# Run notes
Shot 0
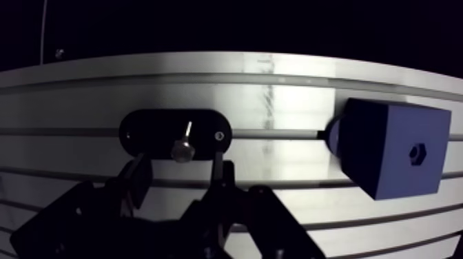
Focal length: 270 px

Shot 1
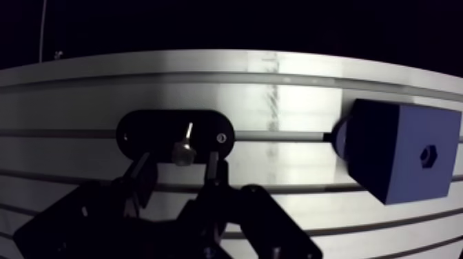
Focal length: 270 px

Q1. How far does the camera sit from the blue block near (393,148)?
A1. Roughly 0.161 m.

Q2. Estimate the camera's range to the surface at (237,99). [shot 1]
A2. It's 0.222 m away.

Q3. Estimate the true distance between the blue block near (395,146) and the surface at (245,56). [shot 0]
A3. Estimated: 0.146 m.

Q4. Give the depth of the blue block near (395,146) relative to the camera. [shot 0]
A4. Maybe 0.170 m.

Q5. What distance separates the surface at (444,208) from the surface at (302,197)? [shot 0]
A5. Roughly 0.231 m.

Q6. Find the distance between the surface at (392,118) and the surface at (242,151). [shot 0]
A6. That's roughly 0.134 m.

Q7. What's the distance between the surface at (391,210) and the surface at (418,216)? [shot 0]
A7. Close to 0.058 m.

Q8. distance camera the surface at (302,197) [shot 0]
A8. Looks like 0.253 m.

